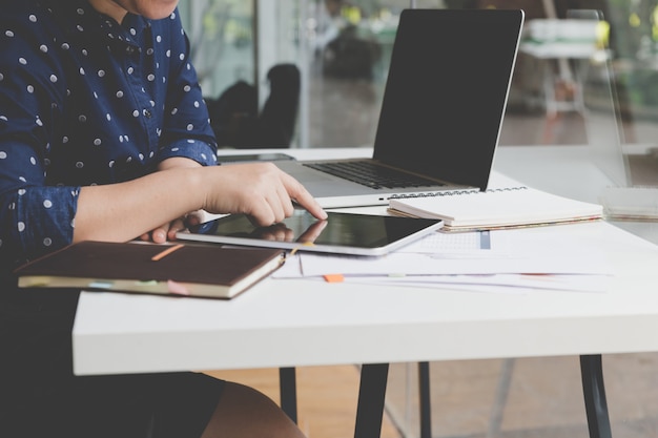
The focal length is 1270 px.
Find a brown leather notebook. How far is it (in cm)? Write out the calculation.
Position in the image: (153, 269)
Endpoints: (15, 271), (282, 263)
Span in the image = sqrt((282 - 15)^2 + (271 - 263)^2) = 267 px
Physical span ≈ 19.7 cm
Depth = focal length * physical span / span in the image = 1270 * 19.7 / 267 = 93.7 cm
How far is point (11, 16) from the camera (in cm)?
111.5
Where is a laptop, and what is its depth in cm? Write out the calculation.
Position in the image: (430, 110)
Endpoints: (333, 207), (514, 9)
Span in the image = sqrt((514 - 333)^2 + (207 - 9)^2) = 268 px
Physical span ≈ 29.5 cm
Depth = focal length * physical span / span in the image = 1270 * 29.5 / 268 = 139.8 cm
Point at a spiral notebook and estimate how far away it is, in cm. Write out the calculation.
Position in the image: (496, 208)
Endpoints: (389, 208), (601, 210)
Span in the image = sqrt((601 - 389)^2 + (210 - 208)^2) = 212 px
Physical span ≈ 19.3 cm
Depth = focal length * physical span / span in the image = 1270 * 19.3 / 212 = 115.6 cm
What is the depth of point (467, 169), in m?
1.329
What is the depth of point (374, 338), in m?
0.875
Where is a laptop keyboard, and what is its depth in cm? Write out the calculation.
Position in the image: (372, 174)
Endpoints: (304, 164), (441, 184)
Span in the image = sqrt((441 - 304)^2 + (184 - 164)^2) = 138 px
Physical span ≈ 15.3 cm
Depth = focal length * physical span / span in the image = 1270 * 15.3 / 138 = 140.8 cm
